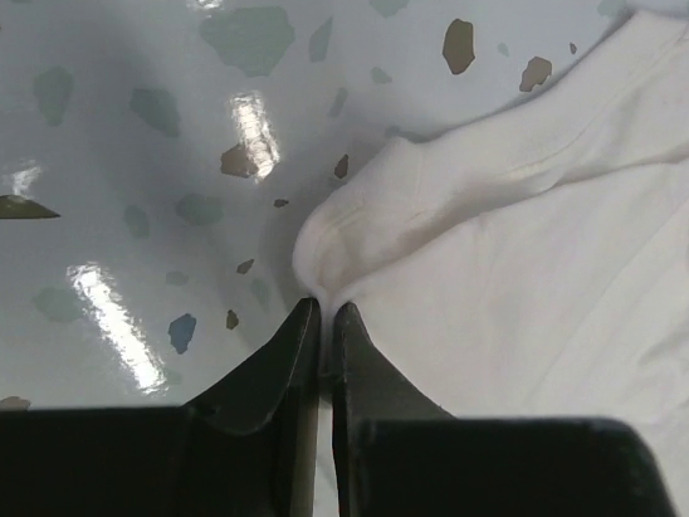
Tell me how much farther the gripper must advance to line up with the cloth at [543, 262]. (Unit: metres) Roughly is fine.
About 0.06 metres along the axis.

